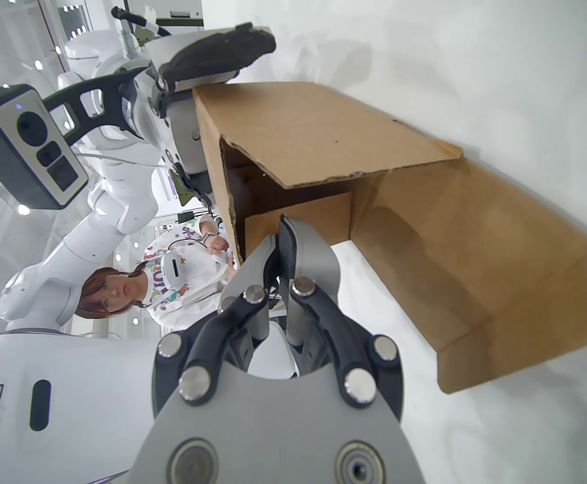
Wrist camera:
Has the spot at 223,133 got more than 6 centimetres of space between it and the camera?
Yep.
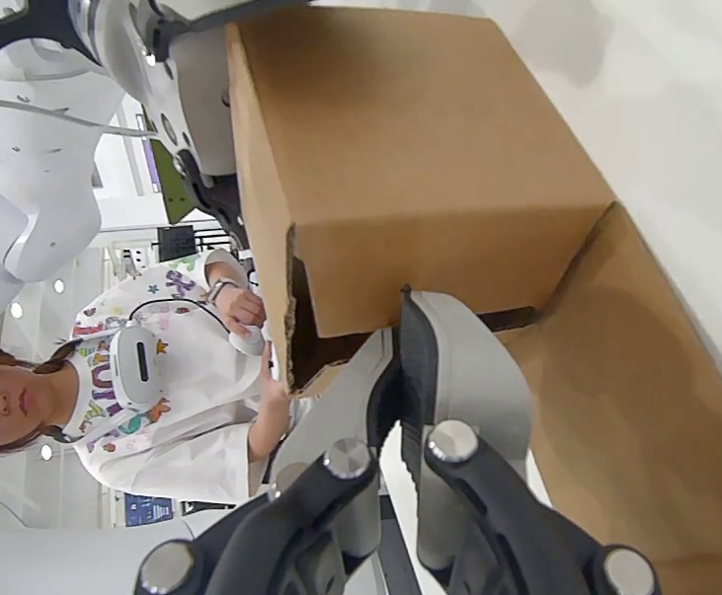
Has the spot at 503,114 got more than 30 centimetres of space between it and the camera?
Nope.
